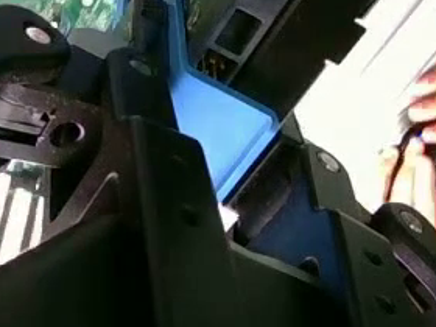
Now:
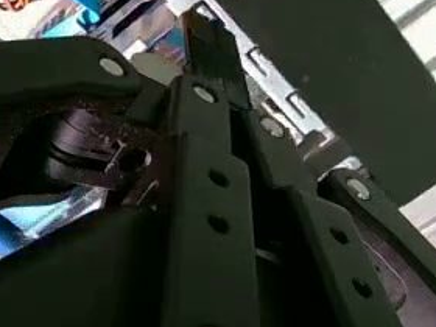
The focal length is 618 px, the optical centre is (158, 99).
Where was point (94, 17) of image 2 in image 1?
out of view
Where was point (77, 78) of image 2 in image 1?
on the gripper
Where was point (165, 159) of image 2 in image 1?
on the gripper
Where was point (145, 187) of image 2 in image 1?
on the gripper
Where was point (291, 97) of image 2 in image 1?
out of view
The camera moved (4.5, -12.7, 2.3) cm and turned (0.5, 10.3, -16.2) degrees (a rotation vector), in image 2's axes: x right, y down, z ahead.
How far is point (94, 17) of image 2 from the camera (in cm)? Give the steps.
In image 1: out of view, so can't triangulate
Estimated depth ≈ 26.7 cm
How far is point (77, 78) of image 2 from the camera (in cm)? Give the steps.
In image 1: it moves with the camera, so can't triangulate
Estimated depth ≈ 10.7 cm
